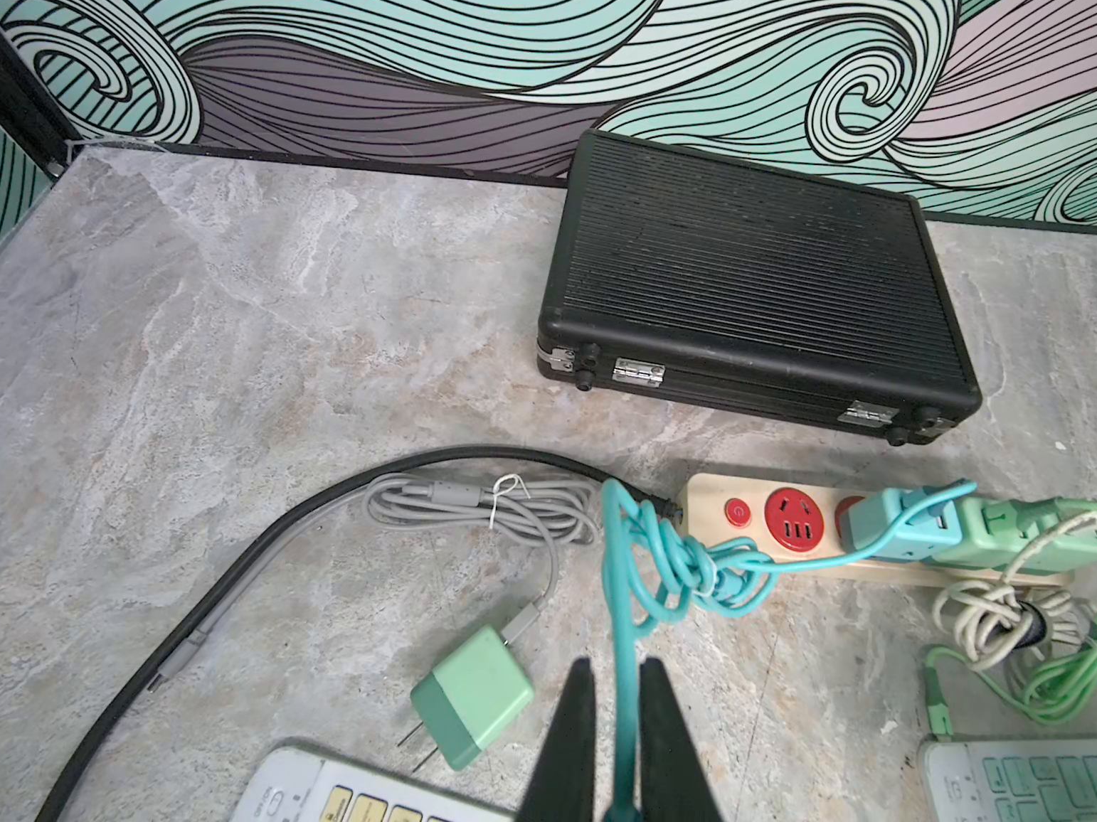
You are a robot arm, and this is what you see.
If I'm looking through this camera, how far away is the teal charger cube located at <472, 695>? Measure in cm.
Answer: It's about 22.7 cm away.
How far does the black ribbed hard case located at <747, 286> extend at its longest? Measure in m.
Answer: around 0.289 m
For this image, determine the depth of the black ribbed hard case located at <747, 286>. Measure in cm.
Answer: I'd say 33.1 cm.
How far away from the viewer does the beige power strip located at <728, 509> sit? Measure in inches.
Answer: Close to 11.2 in.
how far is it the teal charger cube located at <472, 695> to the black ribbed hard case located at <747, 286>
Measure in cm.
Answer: Straight line: 28.0 cm.
